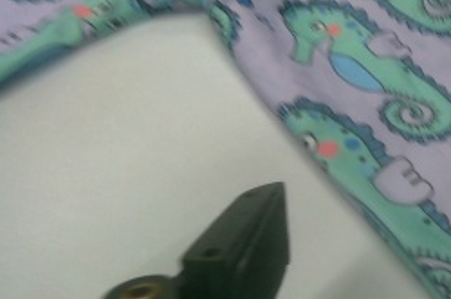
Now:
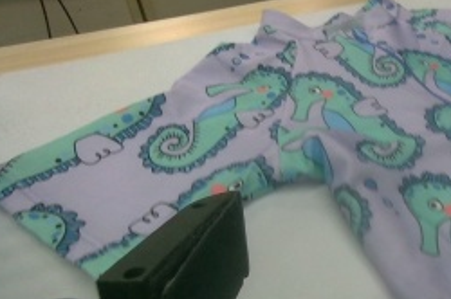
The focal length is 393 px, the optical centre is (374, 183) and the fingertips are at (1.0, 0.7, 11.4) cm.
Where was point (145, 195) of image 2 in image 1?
[3, 20]
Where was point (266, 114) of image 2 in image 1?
out of view
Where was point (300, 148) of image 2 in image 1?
out of view
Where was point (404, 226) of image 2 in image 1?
[277, 39]
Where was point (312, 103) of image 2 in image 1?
out of view
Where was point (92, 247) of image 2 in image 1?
out of view
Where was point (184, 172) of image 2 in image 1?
[50, 0]
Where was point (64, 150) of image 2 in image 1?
out of view
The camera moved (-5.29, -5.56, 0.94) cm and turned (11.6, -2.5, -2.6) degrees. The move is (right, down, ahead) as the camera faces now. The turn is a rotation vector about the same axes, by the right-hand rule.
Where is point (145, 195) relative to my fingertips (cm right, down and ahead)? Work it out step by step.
Match in image 1: (3, 20)
Lens distortion: small
Without the rotation = (3, 20) rotated by (-11.6, 2.5, 2.6) degrees = (60, 97)
Shift in y = 97 - 195 = -98 px
Pixels from centre = 97 - 183 = -86 px
Depth = (focal length * move down - pixels from centre * move ahead) / shift = (393 * (-5.56) - (-86) * 0.94) / (-98) = (-2185.08 - (-80.84)) / (-98) = -2104.24 / (-98) = 21.5 cm
Right of the camera ~ -12.7 cm
Down from the camera ~ 0.6 cm
From the fingertips = (right, down, depth) - fingertips = (-12.7, 0.6, 21.5) - (1.0, 0.7, 11.4) = (-13.7, -0.1, 10.1) cm
Would closing now pinch that exact spot? no
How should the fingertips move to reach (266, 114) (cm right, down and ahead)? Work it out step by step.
Match in image 1: out of view, so can't triangulate
Depth ~ 26.1 cm
Right of the camera = (x - centre x) * depth / focal length = (266 - 374) * 26.1 / 393 = -7.2 cm
Down from the camera = (y - centre y) * depth / focal length = (114 - 183) * 26.1 / 393 = -4.6 cm
From the fingertips = (right, down, depth) - fingertips = (-7.2, -4.6, 26.1) - (1.0, 0.7, 11.4) = (-8.2, -5.3, 14.7) cm
Would closing now pinch that exact spot? no
